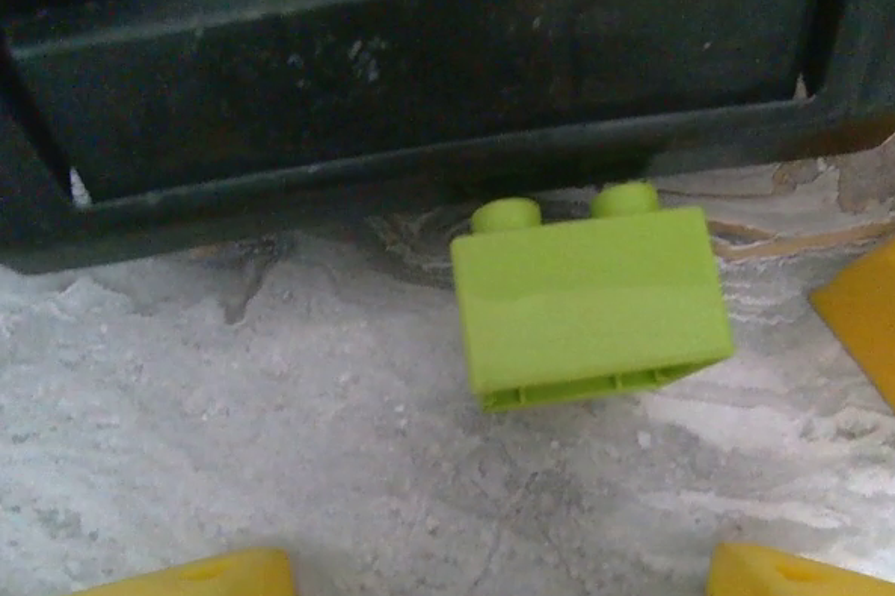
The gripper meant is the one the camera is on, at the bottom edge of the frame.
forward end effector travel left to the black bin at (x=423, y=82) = 0.7 centimetres
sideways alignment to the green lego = right 1.0 centimetres
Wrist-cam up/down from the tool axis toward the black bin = up
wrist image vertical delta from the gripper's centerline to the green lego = up 4.6 centimetres
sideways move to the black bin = left 0.9 centimetres
